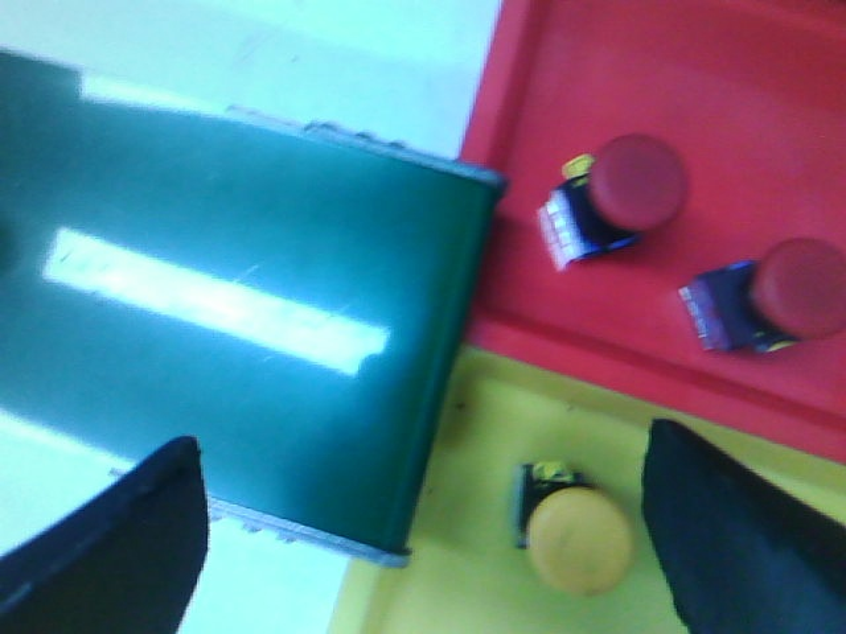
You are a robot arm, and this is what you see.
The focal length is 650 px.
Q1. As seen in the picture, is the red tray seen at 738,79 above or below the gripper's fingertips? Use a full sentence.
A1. In the picture, the red tray seen at 738,79 is above the gripper's fingertips.

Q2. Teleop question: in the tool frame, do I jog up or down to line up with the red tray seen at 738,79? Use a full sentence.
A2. For pointing at the red tray seen at 738,79, the required vertical shift in the gripper's frame is up.

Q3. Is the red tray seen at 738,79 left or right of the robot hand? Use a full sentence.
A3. To bring the tool in line with the red tray seen at 738,79, nudge it right.

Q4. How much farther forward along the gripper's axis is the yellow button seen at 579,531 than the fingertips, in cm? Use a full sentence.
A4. To be level with the yellow button seen at 579,531, the gripper must still advance 9.5 centimetres.

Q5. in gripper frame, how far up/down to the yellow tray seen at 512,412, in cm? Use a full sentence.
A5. For the arm to point straight at the yellow tray seen at 512,412, its up/down shift in the gripper frame is 8.9 centimetres down.

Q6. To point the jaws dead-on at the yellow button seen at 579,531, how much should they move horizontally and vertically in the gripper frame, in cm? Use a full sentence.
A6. The sideways and vertical offset from the gripper's axis to the yellow button seen at 579,531 is 5.4 centimetres to the right and 9.0 centimetres down.

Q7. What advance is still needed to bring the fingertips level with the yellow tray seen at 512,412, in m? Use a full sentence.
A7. The yellow tray seen at 512,412 lies ahead of the gripper tips, along the gripper axis, by 0.178 metres.

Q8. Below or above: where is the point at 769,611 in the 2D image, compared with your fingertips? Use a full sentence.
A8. The point at 769,611 appears below the fingertips in the 2D image.

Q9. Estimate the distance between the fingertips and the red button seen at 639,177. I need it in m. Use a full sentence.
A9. From the end effector fingertips to the red button seen at 639,177 it is 0.172 metres.

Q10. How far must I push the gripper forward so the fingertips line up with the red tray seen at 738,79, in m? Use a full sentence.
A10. Projected onto the approach axis, the distance from the fingertips to the red tray seen at 738,79 comes to 0.255 metres.

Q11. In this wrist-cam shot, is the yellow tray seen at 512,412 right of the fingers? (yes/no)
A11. Yes.

